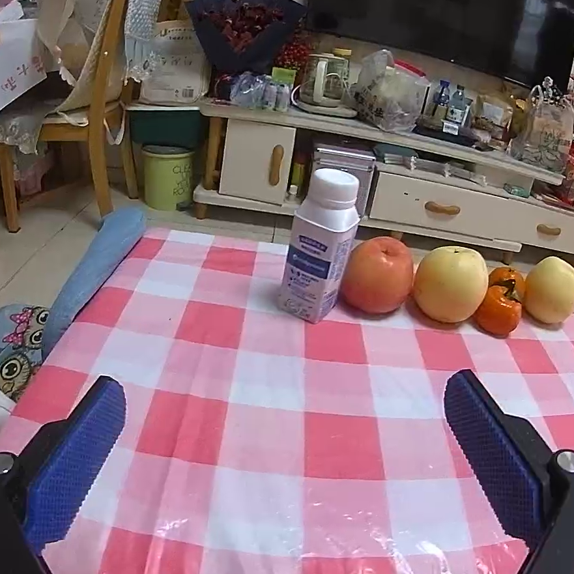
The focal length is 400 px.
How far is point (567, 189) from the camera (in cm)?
138.2
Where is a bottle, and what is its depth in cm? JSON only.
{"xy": [321, 245], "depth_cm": 33.2}
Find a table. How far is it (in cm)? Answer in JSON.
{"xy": [225, 427], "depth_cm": 25.8}
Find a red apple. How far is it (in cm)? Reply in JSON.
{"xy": [378, 274], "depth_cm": 36.9}
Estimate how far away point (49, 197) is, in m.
1.49
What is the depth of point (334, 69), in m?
1.31
